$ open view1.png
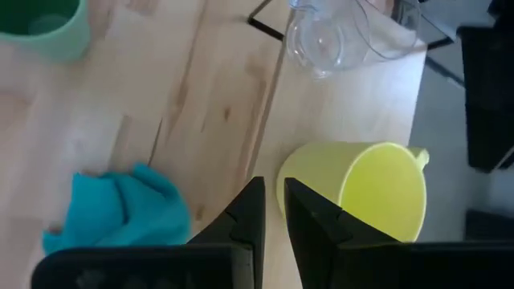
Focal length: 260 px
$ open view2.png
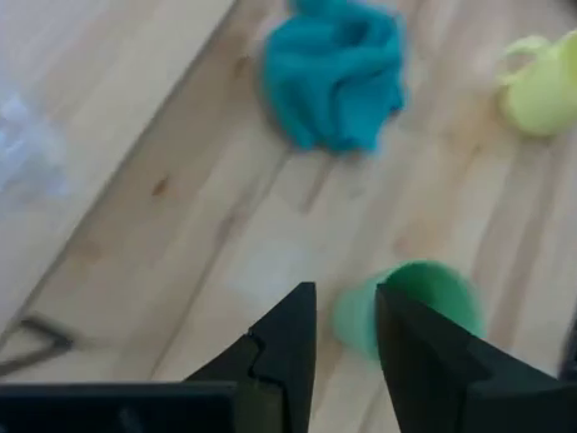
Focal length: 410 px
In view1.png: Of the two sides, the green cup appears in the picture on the left.
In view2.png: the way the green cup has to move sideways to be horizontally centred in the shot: left.
